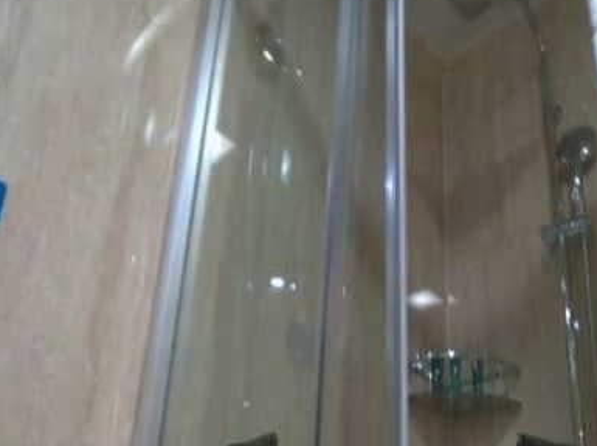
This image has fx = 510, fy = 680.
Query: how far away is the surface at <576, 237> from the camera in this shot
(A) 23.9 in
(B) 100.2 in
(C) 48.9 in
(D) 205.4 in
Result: C
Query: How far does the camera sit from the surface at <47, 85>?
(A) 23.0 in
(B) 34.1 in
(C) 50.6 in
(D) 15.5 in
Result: B
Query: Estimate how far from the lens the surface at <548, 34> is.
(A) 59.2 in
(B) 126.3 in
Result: A
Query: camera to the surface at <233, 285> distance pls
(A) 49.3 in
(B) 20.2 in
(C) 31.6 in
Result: C
